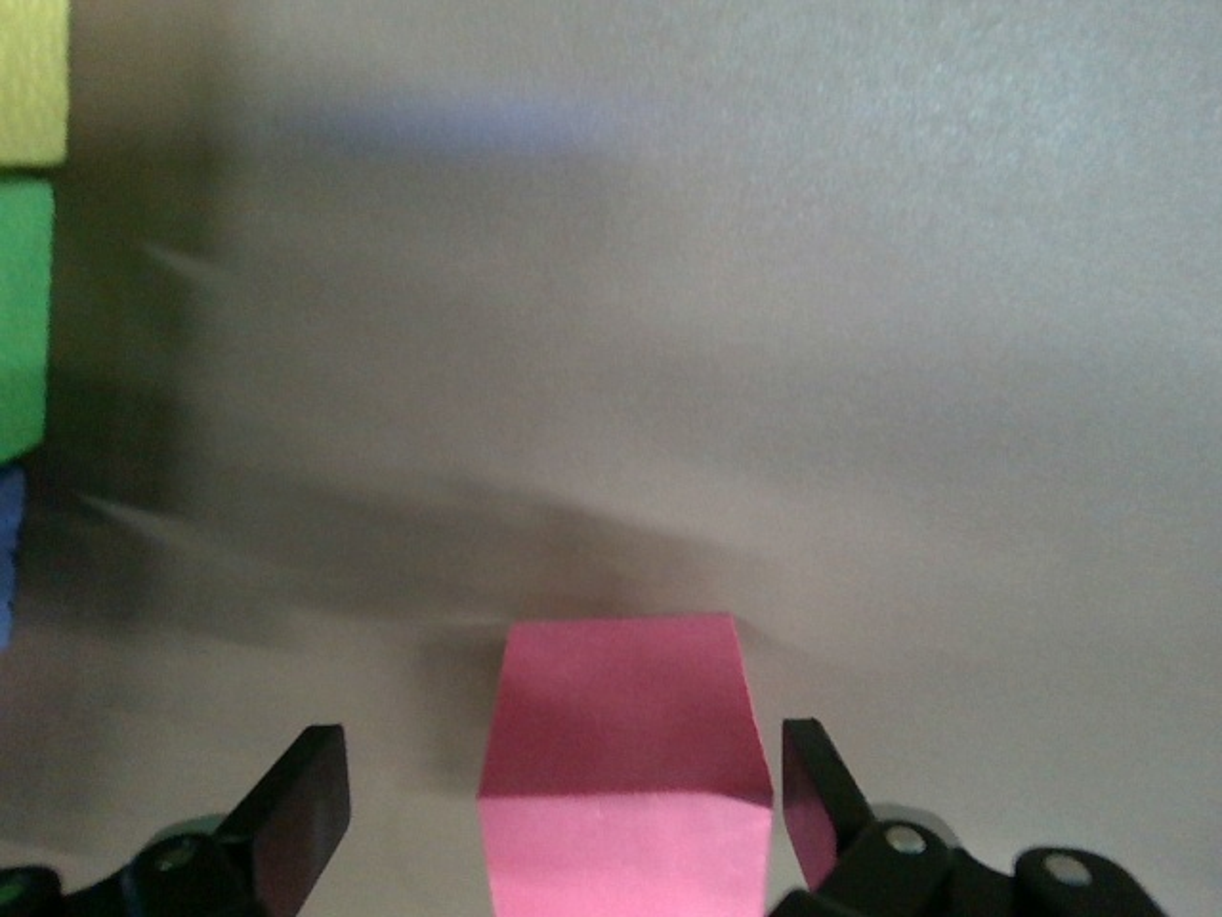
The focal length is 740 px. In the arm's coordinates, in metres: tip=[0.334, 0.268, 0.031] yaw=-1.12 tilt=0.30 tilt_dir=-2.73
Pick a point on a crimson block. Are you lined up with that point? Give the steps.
Crimson block: pixel (621, 767)
Where the gripper would land: (566, 730)
Gap right in the picture ~ 0.012 m
Gap up in the picture ~ -0.001 m
Picture right, in the arm's axes = (cos(yaw), sin(yaw)) = (cos(-1.12), sin(-1.12)) = (0.436, -0.900)
Picture up, in the arm's axes = (-sin(yaw), cos(yaw)) = (0.900, 0.436)
Move = gap right * picture right + gap up * picture up = 0.012 * (0.436, -0.900) + (-0.001) * (0.900, 0.436) = (0.004, -0.011) m
New position = tip + move = (0.334, 0.268) + (0.004, -0.011) = (0.338, 0.257) m
Length of the move = sqrt(0.004**2 + (-0.011)**2) = 0.012 m
Lined up (within 0.02 m)? 0.012 < 0.02, so yes
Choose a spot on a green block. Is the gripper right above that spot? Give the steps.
Green block: pixel (25, 308)
Where the gripper would land: (566, 730)
Gap right in the picture ~ -0.113 m
Gap up in the picture ~ 0.089 m
Picture right, in the arm's axes = (cos(yaw), sin(yaw)) = (cos(-1.12), sin(-1.12)) = (0.436, -0.900)
Picture up, in the arm's axes = (-sin(yaw), cos(yaw)) = (0.900, 0.436)
Move = gap right * picture right + gap up * picture up = -0.113 * (0.436, -0.900) + 0.089 * (0.900, 0.436) = (0.031, 0.141) m
New position = tip + move = (0.334, 0.268) + (0.031, 0.141) = (0.365, 0.409) m
Length of the move = sqrt(0.031**2 + 0.141**2) = 0.144 m
Lined up (within 0.02 m)? 0.144 >= 0.02, so no
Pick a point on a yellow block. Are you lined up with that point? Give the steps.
Yellow block: pixel (33, 77)
Where the gripper would land: (566, 730)
Gap right in the picture ~ -0.096 m
Gap up in the picture ~ 0.132 m
Picture right, in the arm's axes = (cos(yaw), sin(yaw)) = (cos(-1.12), sin(-1.12)) = (0.436, -0.900)
Picture up, in the arm's axes = (-sin(yaw), cos(yaw)) = (0.900, 0.436)
Move = gap right * picture right + gap up * picture up = -0.096 * (0.436, -0.900) + 0.132 * (0.900, 0.436) = (0.077, 0.144) m
New position = tip + move = (0.334, 0.268) + (0.077, 0.144) = (0.411, 0.412) m
Length of the move = sqrt(0.077**2 + 0.144**2) = 0.163 m
Lined up (within 0.02 m)? 0.163 >= 0.02, so no
